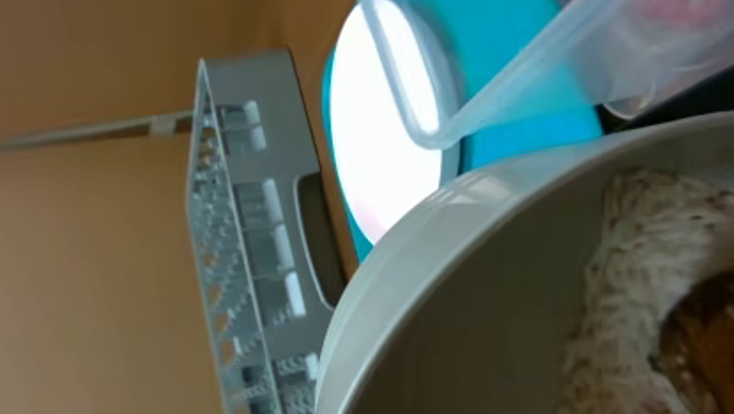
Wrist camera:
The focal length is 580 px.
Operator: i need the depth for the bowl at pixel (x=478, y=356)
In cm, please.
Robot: Roughly 15 centimeters.
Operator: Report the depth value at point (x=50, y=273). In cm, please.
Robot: Roughly 92 centimeters.
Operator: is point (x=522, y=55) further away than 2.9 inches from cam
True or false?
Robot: True.
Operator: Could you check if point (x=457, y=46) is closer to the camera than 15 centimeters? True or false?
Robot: False.
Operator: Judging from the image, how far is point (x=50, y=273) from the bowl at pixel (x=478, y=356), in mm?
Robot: Roughly 965 millimeters.
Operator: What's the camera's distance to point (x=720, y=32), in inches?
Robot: Roughly 8 inches.
